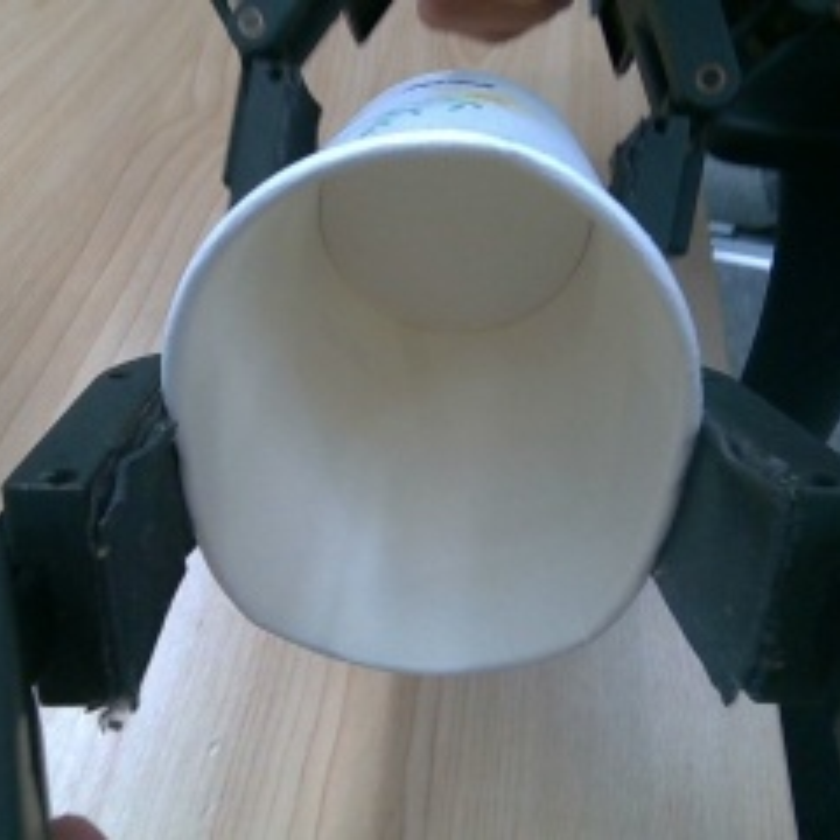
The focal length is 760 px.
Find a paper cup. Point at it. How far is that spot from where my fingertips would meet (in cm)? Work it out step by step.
Where the fingertips would meet: at (394, 387), depth ≈ 10.8 cm
Paper cup: at (435, 362), depth ≈ 14.4 cm
Forward = object depth − fingertip depth = 14.4 − 10.8 = 3.6 cm
Right of the fingertips ≈ 0.9 cm
Down from the fingertips ≈ -0.6 cm
Distance = √(forward² + right² + down²) = √(3.6² + 0.9² + (-0.6)²) = 3.8 cm
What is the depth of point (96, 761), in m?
0.172
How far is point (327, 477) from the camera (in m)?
0.115
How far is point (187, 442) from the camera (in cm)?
9.3
